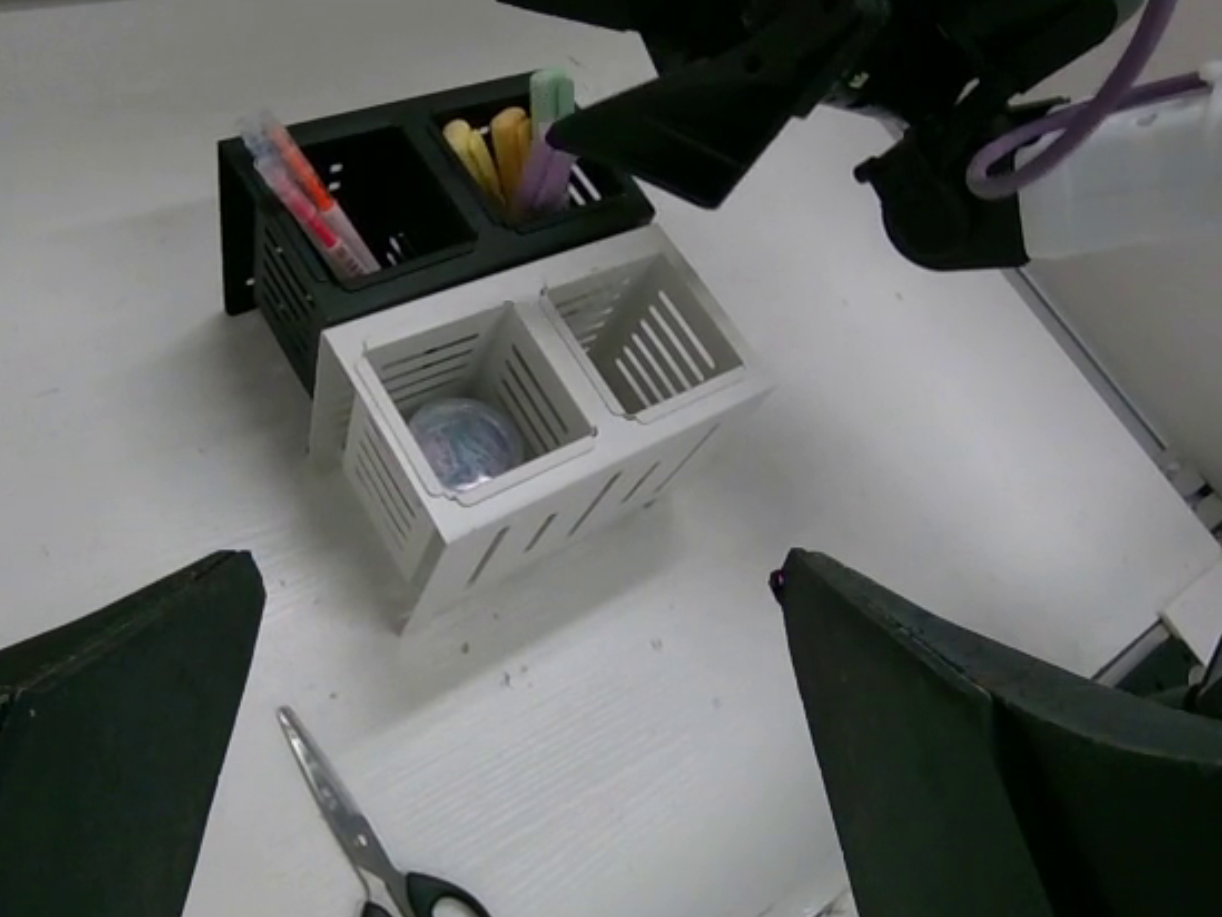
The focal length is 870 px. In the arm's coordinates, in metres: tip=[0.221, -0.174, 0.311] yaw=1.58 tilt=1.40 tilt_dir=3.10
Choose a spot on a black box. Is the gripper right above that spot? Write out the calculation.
Black box: at (437, 232)
Going straight down, the gripper lands at: (357, 810)
Error right in the picture ≈ 0.004 m
Error up in the picture ≈ 0.260 m
Picture right, in the arm's axes = (cos(yaw), sin(yaw)) = (cos(1.58), sin(1.58)) = (-0.009, 1.000)
Picture up, in the arm's axes = (-sin(yaw), cos(yaw)) = (-1.000, -0.009)
Move = error right * picture right + error up * picture up = 0.004 * (-0.009, 1.000) + 0.260 * (-1.000, -0.009) = (-0.260, 0.002) m
Goal = tip + move = (0.221, -0.174) + (-0.260, 0.002) = (-0.039, -0.172) m
Length of the move = sqrt((-0.260)^2 + 0.002^2) = 0.260 m
Lined up (within 0.02 m)? 0.260 >= 0.02, so no
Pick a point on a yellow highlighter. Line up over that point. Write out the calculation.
Yellow highlighter: at (461, 136)
Going straight down, the gripper lands at: (357, 810)
Error right in the picture ≈ 0.010 m
Error up in the picture ≈ 0.299 m
Picture right, in the arm's axes = (cos(yaw), sin(yaw)) = (cos(1.58), sin(1.58)) = (-0.009, 1.000)
Picture up, in the arm's axes = (-sin(yaw), cos(yaw)) = (-1.000, -0.009)
Move = error right * picture right + error up * picture up = 0.010 * (-0.009, 1.000) + 0.299 * (-1.000, -0.009) = (-0.299, 0.007) m
Goal = tip + move = (0.221, -0.174) + (-0.299, 0.007) = (-0.078, -0.167) m
Length of the move = sqrt((-0.299)^2 + 0.007^2) = 0.299 m
Already lined up (within 0.02 m)? 0.299 >= 0.02, so no
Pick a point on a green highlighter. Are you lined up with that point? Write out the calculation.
Green highlighter: at (555, 94)
Going straight down, the gripper lands at: (357, 810)
Error right in the picture ≈ 0.052 m
Error up in the picture ≈ 0.319 m
Picture right, in the arm's axes = (cos(yaw), sin(yaw)) = (cos(1.58), sin(1.58)) = (-0.009, 1.000)
Picture up, in the arm's axes = (-sin(yaw), cos(yaw)) = (-1.000, -0.009)
Move = error right * picture right + error up * picture up = 0.052 * (-0.009, 1.000) + 0.319 * (-1.000, -0.009) = (-0.319, 0.049) m
Goal = tip + move = (0.221, -0.174) + (-0.319, 0.049) = (-0.098, -0.125) m
Length of the move = sqrt((-0.319)^2 + 0.049^2) = 0.323 m
Lined up (within 0.02 m)? 0.323 >= 0.02, so no
